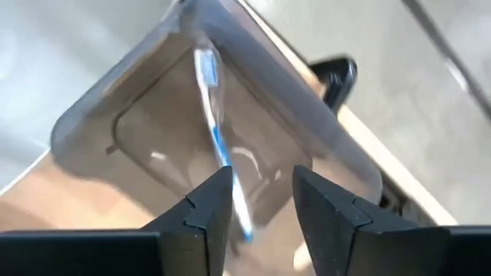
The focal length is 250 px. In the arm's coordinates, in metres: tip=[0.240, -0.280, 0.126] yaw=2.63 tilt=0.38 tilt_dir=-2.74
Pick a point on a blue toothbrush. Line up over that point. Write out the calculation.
Blue toothbrush: pixel (219, 138)
Spot straight below the gripper: (224, 148)
Offset right in the image ≈ -0.005 m
Offset up in the image ≈ 0.010 m
Image right, in the arm's axes = (cos(yaw), sin(yaw)) = (cos(2.63), sin(2.63)) = (-0.872, 0.490)
Image up, in the arm's axes = (-sin(yaw), cos(yaw)) = (-0.490, -0.872)
Move = offset right · image right + offset up · image up = -0.005 · (-0.872, 0.490) + 0.010 · (-0.490, -0.872) = (-0.001, -0.011) m
New position = tip + move = (0.240, -0.280) + (-0.001, -0.011) = (0.239, -0.291) m
Distance to move = √((-0.001)² + (-0.011)²) = 0.011 m
Lined up before the move (within 0.02 m)? 0.011 < 0.02, so yes
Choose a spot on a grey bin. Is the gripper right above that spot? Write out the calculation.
Grey bin: pixel (138, 146)
Spot straight below the gripper: (224, 148)
Offset right in the image ≈ -0.074 m
Offset up in the image ≈ 0.003 m
Image right, in the arm's axes = (cos(yaw), sin(yaw)) = (cos(2.63), sin(2.63)) = (-0.872, 0.490)
Image up, in the arm's axes = (-sin(yaw), cos(yaw)) = (-0.490, -0.872)
Move = offset right · image right + offset up · image up = -0.074 · (-0.872, 0.490) + 0.003 · (-0.490, -0.872) = (0.063, -0.039) m
New position = tip + move = (0.240, -0.280) + (0.063, -0.039) = (0.303, -0.319) m
Distance to move = √(0.063² + (-0.039)²) = 0.074 m
Lined up (within 0.02 m)? 0.074 ≥ 0.02, so no
